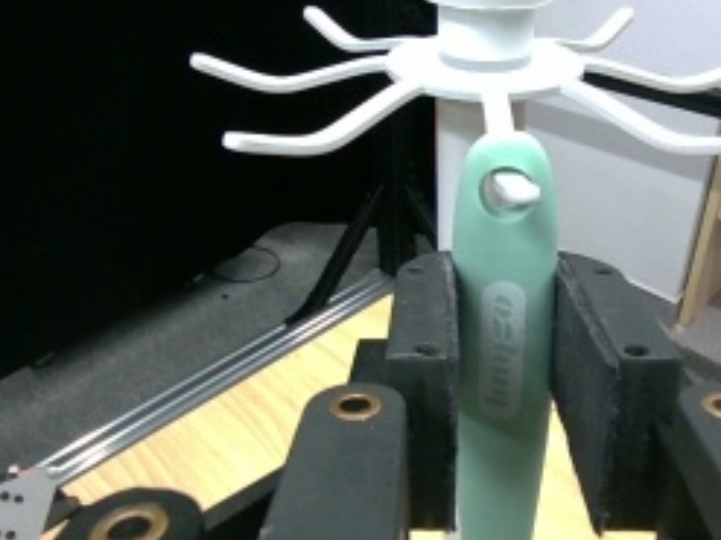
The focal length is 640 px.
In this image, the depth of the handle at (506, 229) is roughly 9 cm.
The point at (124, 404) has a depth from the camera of 154 cm.
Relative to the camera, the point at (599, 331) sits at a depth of 8 cm.
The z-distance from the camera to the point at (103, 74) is 138 cm.
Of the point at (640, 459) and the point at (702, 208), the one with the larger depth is the point at (702, 208).
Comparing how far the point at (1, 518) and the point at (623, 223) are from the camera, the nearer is the point at (1, 518).
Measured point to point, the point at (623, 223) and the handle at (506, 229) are 159 cm apart.
